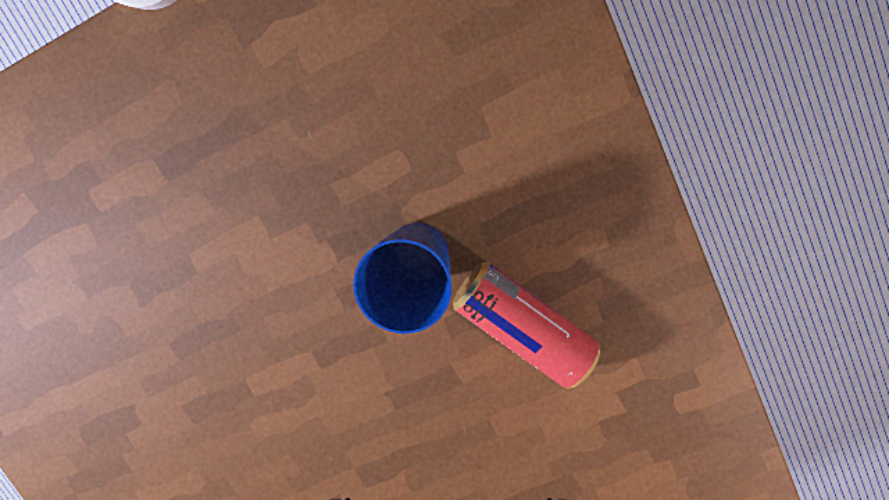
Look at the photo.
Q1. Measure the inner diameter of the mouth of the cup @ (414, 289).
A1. 3 inches

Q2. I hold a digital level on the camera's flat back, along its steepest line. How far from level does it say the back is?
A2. 16°

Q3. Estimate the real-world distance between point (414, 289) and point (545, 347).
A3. 5 inches

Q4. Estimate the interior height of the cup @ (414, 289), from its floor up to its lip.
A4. 4 inches

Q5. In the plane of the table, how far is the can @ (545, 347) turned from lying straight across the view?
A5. 36°

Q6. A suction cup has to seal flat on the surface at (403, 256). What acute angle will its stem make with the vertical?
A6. 0°

